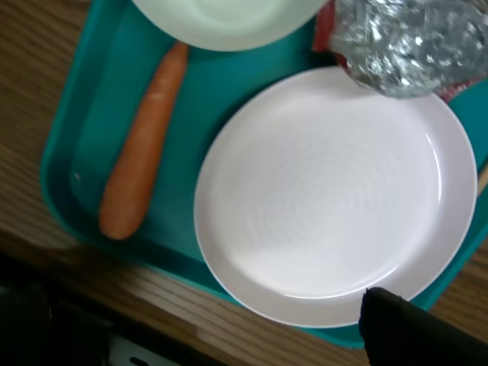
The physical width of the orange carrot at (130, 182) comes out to 2.3 cm.
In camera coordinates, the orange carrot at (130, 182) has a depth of 21.1 cm.
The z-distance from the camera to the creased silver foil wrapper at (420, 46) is 16.8 cm.
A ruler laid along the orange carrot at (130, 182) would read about 12.8 cm.
